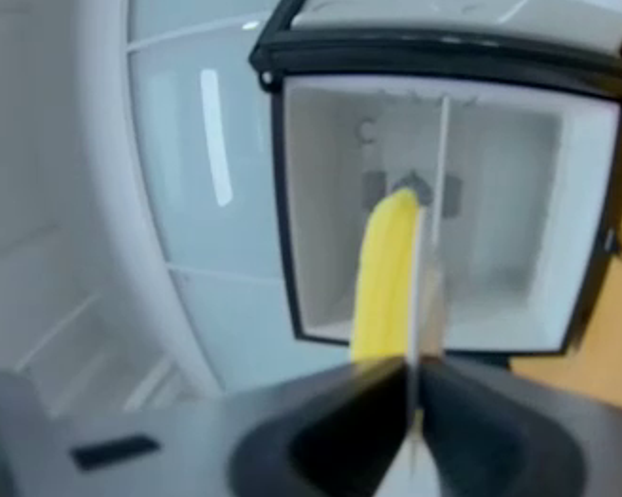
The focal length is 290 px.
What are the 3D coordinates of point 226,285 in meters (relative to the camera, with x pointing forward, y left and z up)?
(1.502, 0.425, -0.185)

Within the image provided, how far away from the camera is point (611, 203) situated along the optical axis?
216mm

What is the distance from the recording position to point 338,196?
52.4 centimetres

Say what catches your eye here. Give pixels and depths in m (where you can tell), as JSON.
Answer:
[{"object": "plate", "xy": [421, 310]}, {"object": "corn", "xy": [389, 274], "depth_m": 0.137}]

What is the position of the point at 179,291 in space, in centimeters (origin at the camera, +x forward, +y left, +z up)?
(169.0, 75.8, -24.4)

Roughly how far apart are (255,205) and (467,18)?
1.08 metres

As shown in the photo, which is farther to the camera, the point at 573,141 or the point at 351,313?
the point at 351,313

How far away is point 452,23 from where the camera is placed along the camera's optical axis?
0.655ft

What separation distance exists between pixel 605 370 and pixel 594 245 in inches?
7.19

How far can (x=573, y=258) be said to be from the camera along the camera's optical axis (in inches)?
11.12

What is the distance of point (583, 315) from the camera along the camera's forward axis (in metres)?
0.31

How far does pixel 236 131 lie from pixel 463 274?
38.01 inches

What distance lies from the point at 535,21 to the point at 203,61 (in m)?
1.17

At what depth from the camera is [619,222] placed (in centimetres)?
22.4

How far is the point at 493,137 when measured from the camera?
40.0 centimetres

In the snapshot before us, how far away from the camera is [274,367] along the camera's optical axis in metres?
1.70

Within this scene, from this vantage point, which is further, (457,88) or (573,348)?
(573,348)

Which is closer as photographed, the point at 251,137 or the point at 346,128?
the point at 346,128
